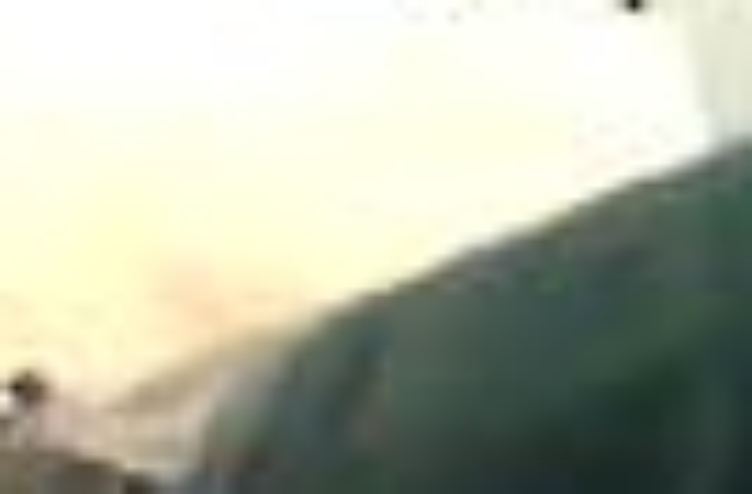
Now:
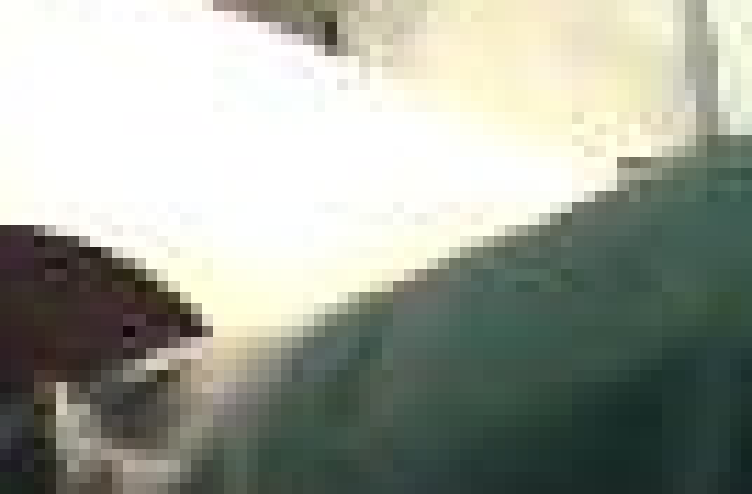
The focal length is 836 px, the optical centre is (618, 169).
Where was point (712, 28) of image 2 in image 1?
out of view
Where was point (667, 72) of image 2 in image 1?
out of view
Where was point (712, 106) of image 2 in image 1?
out of view
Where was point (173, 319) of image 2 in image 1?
out of view
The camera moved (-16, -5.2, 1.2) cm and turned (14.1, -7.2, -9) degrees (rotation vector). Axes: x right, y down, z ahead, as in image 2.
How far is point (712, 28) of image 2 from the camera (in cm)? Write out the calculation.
In image 1: out of view, so can't triangulate
Depth by eye ≈ 213.4 cm
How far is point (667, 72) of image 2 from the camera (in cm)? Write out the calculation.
In image 1: out of view, so can't triangulate
Depth by eye ≈ 211.0 cm
